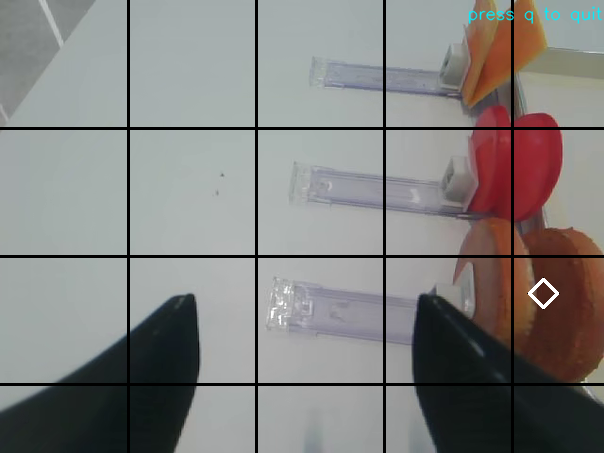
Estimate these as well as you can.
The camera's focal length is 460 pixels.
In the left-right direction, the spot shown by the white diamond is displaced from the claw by 5.6 inches to the right.
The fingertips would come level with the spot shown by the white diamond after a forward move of 5.2 inches.
